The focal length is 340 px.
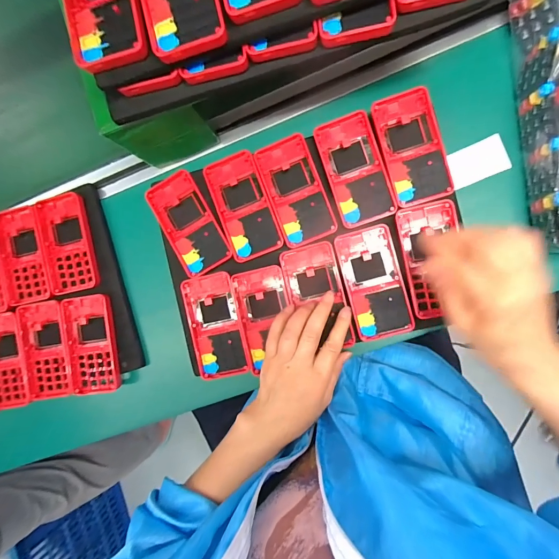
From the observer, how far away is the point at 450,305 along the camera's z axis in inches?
11.32

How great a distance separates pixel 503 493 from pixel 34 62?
1043 mm

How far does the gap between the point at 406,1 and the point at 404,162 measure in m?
0.140

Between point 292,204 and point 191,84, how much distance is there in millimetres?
153

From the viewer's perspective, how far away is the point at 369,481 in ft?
0.824

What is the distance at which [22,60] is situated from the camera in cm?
65.5

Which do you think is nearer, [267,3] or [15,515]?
[267,3]

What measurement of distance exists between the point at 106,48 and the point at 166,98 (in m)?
0.057

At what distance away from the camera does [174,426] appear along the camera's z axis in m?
1.244

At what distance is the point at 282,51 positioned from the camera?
0.295m

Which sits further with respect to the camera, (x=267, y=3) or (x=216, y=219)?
(x=216, y=219)

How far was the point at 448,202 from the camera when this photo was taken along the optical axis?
0.358 meters

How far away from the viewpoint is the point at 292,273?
388 millimetres

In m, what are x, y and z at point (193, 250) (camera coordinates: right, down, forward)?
(-0.102, -0.034, 0.405)

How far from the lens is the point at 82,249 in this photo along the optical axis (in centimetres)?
43.2

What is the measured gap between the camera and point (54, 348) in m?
0.449

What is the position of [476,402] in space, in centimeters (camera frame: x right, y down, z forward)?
(27.1, 17.0, 45.1)

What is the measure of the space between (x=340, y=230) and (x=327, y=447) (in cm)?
22.9

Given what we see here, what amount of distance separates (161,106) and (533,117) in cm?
37.4

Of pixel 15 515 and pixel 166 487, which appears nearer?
pixel 166 487

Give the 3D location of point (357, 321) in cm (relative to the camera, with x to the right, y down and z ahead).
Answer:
(8.7, 4.7, 37.0)

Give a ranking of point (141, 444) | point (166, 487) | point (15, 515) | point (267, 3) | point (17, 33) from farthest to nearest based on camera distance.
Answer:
point (141, 444), point (15, 515), point (17, 33), point (166, 487), point (267, 3)

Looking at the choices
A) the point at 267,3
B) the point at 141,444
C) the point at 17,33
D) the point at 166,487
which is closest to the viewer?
the point at 267,3
